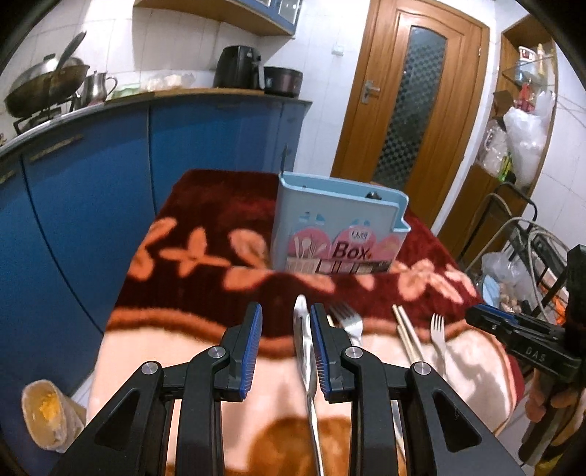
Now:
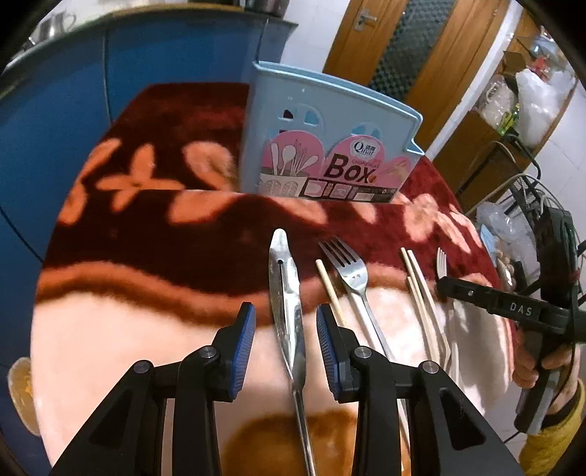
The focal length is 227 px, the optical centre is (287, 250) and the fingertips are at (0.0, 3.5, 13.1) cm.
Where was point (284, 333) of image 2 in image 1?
[303, 363]
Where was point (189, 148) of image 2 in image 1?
[232, 234]
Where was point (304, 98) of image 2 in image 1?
[314, 205]
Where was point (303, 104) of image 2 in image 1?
[314, 209]
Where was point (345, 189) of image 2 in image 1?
[349, 265]
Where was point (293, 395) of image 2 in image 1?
[308, 405]
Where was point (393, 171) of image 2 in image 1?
[385, 248]
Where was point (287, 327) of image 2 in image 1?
[304, 357]
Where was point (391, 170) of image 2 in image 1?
[383, 247]
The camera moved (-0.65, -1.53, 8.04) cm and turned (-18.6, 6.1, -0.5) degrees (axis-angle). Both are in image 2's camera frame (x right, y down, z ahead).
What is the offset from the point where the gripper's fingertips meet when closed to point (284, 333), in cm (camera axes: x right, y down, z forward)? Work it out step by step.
Match in image 1: (303, 363)
Lens distortion: too large to triangulate
Estimated depth ≈ 13.3 cm
Right of the camera ≈ -0.2 cm
Down from the camera ≈ 5.1 cm
From the fingertips = (right, down, depth) − fingertips = (-0.2, 5.1, 13.3) − (0.0, 3.5, 13.1) = (-0.2, 1.6, 0.2) cm
Would closing now pinch that exact spot? maybe
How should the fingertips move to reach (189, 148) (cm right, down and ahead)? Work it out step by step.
Match in image 1: (232, 234)
Lens distortion: too large to triangulate
Estimated depth ≈ 21.1 cm
Right of the camera ≈ -10.7 cm
Down from the camera ≈ -11.1 cm
From the fingertips = (right, down, depth) − fingertips = (-10.7, -11.1, 21.1) − (0.0, 3.5, 13.1) = (-10.7, -14.6, 8.0) cm
Would closing now pinch that exact spot? no
